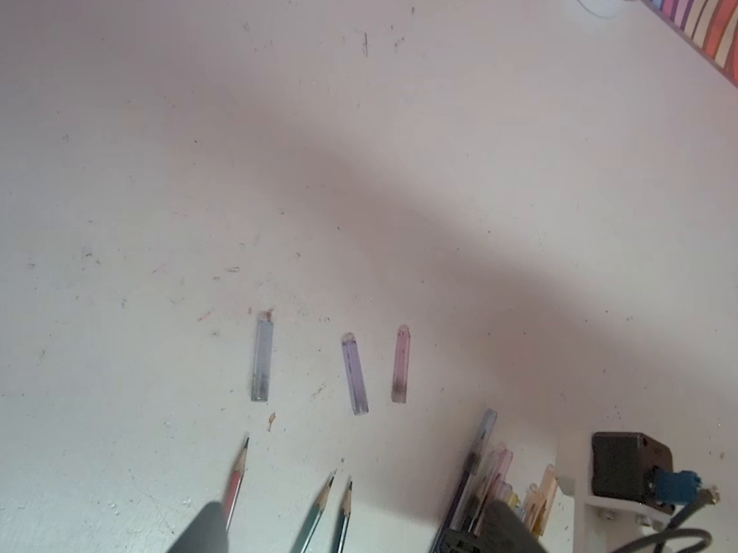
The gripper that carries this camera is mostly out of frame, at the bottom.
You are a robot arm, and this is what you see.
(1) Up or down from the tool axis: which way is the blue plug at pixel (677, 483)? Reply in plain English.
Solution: In the gripper frame, pointing straight at the blue plug at pixel (677, 483) requires the gripper to move down.
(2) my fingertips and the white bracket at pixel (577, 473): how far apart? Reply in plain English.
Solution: Looks like 19.0 cm.
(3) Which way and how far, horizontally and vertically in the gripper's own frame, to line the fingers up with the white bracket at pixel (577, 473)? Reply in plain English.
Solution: It's 12.0 cm to the right and 10.5 cm down.
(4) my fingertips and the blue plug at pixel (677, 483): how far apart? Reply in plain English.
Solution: Looks like 19.7 cm.
